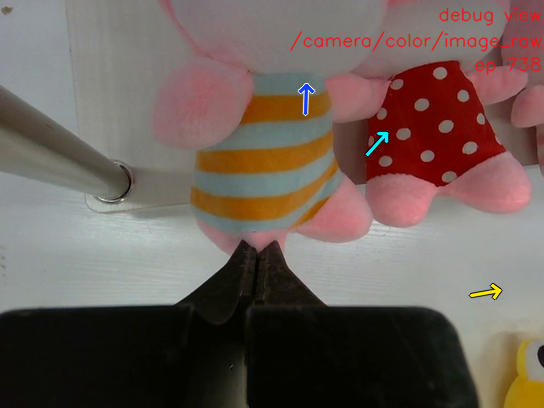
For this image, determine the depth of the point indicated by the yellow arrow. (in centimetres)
about 34.8 centimeters
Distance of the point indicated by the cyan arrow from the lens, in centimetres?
about 20.7 centimeters
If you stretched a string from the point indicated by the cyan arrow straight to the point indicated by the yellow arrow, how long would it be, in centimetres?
about 25.7 centimeters
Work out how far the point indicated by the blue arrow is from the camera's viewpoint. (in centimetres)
about 13.6 centimeters
